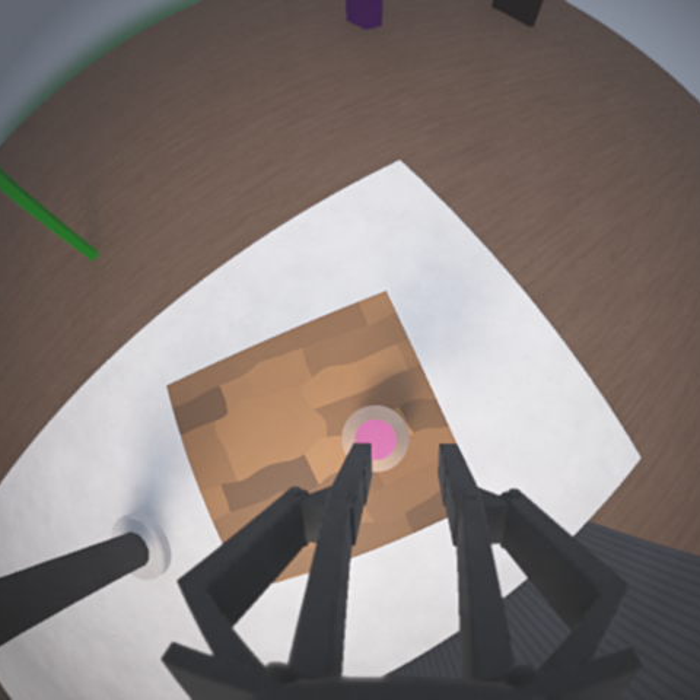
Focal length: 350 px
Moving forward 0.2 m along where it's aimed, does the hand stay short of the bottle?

no

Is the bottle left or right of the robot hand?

left

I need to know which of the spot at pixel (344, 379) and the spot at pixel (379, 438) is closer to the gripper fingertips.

the spot at pixel (379, 438)

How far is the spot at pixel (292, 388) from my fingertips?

approximately 0.25 m

